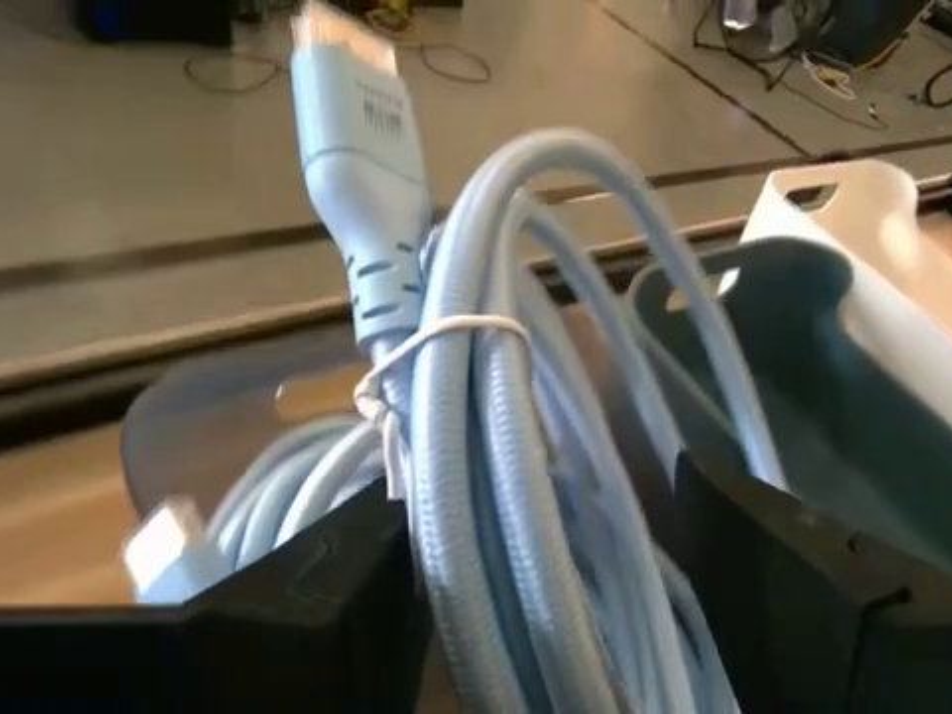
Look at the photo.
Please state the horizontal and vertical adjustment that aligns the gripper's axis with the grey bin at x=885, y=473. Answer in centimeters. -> You'd move 16.9 cm to the right and 9.7 cm down.
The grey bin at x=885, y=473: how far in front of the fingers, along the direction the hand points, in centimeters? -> The grey bin at x=885, y=473 is 17.0 cm ahead.
